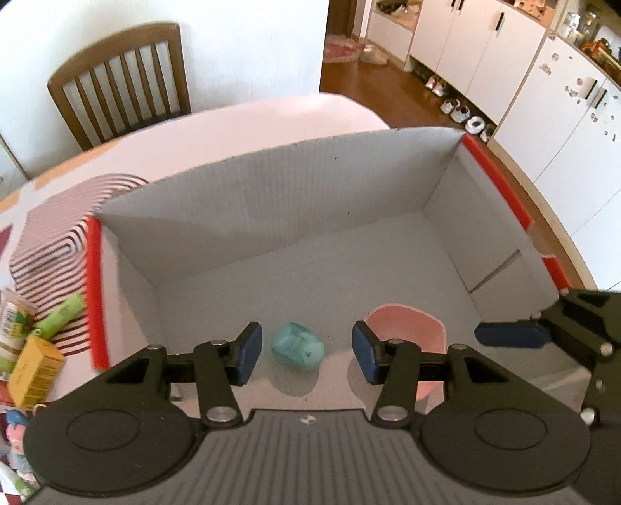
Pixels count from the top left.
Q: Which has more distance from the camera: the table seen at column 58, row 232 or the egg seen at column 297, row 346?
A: the table
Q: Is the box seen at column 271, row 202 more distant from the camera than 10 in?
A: no
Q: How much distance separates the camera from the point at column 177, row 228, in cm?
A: approximately 18 cm
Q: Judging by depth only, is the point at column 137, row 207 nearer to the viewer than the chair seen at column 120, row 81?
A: yes
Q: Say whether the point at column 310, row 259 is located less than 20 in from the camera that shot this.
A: yes
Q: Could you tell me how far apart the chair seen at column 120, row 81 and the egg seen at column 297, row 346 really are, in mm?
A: approximately 1019 mm
